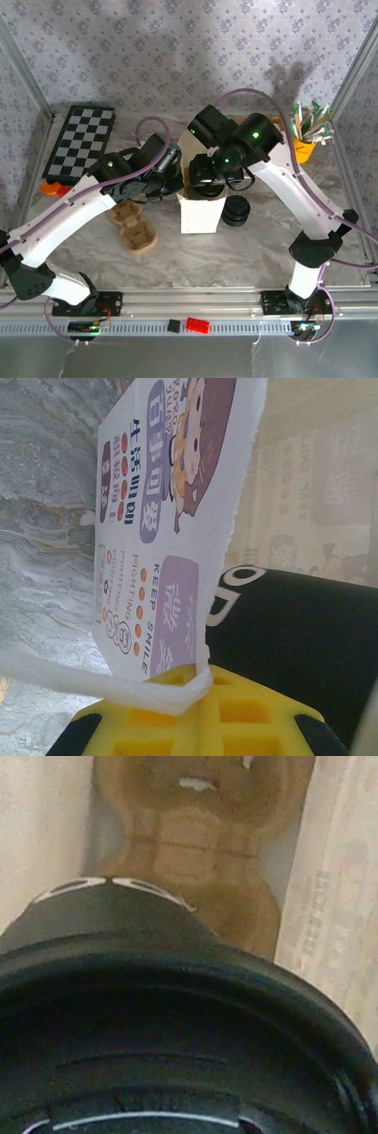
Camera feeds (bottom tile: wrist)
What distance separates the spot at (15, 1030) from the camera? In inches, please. Looks like 3.2 inches.
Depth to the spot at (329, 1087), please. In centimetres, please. Looks like 8.9 centimetres.
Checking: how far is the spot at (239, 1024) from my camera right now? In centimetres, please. I'd say 8.5 centimetres.
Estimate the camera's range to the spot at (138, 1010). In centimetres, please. The depth is 8.3 centimetres.
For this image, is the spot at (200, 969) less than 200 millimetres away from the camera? yes
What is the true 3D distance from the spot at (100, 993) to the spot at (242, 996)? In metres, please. I get 0.019 metres.
